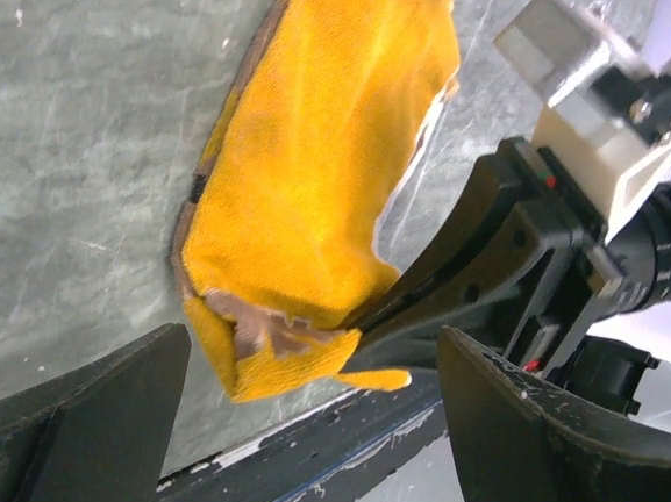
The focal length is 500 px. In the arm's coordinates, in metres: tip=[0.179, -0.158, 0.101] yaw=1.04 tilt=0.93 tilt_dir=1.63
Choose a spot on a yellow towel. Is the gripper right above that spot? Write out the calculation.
Yellow towel: at (351, 62)
Going straight down, the gripper lands at: (144, 248)
Error right in the picture ≈ 0.102 m
Error up in the picture ≈ 0.071 m
Picture right, in the arm's axes = (cos(yaw), sin(yaw)) = (cos(1.04), sin(1.04)) = (0.506, 0.862)
Picture up, in the arm's axes = (-sin(yaw), cos(yaw)) = (-0.862, 0.506)
Move = error right * picture right + error up * picture up = 0.102 * (0.506, 0.862) + 0.071 * (-0.862, 0.506) = (-0.010, 0.124) m
Target = tip + move = (0.179, -0.158) + (-0.010, 0.124) = (0.169, -0.034) m
Length of the move = sqrt((-0.010)^2 + 0.124^2) = 0.124 m
Lined up (within 0.02 m)? 0.124 >= 0.02, so no
